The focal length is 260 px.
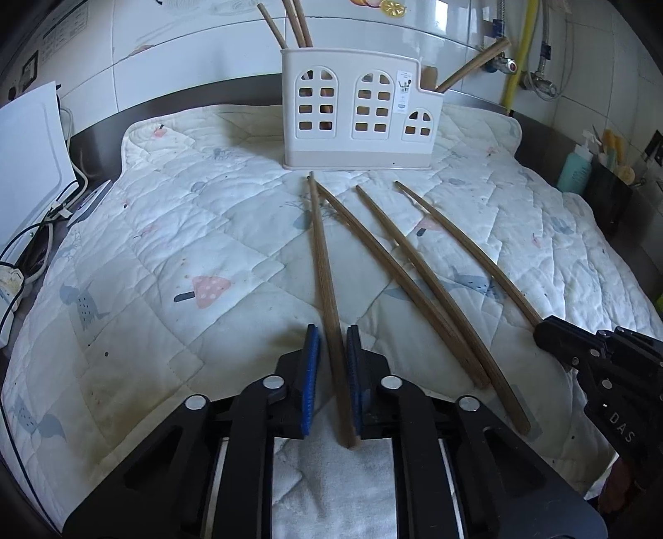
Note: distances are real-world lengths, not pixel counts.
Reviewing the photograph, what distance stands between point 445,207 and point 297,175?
0.519ft

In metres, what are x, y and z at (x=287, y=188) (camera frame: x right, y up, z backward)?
(-0.046, 0.078, -0.240)

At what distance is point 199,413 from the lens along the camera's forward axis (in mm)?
60

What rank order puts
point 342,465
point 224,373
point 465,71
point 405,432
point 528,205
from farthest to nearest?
point 528,205 > point 465,71 > point 224,373 > point 342,465 > point 405,432

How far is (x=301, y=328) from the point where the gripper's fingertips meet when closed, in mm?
17

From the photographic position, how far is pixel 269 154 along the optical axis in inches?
12.29

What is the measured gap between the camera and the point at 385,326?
0.442 feet

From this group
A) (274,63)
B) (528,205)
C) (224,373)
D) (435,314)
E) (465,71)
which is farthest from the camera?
(274,63)

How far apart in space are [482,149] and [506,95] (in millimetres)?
156

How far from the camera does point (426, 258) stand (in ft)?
0.576

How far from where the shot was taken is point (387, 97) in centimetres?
23.0

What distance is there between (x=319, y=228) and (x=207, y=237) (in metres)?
0.088

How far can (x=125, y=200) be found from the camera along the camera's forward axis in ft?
0.768

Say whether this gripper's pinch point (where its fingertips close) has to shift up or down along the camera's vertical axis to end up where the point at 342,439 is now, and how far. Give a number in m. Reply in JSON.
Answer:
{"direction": "down", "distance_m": 0.038}

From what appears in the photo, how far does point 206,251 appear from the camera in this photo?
17.0 centimetres

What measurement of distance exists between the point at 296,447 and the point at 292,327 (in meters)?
0.063

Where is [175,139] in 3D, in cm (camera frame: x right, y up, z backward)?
(-26.4, 21.2, -32.4)

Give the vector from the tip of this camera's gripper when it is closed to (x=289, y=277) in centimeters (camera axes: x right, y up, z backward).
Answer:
(-2.7, 2.9, -2.6)

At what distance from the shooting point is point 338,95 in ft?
0.735

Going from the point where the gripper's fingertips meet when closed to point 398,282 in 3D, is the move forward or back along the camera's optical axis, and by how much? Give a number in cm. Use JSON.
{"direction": "forward", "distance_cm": 2.6}

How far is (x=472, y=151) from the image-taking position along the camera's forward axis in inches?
15.68

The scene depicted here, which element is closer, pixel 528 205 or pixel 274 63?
pixel 528 205

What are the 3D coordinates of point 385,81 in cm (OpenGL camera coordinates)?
(5.5, 19.9, -21.5)

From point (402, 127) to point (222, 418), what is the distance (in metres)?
0.309

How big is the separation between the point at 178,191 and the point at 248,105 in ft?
0.657

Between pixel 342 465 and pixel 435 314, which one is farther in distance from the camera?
pixel 435 314

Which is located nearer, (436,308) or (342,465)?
(342,465)
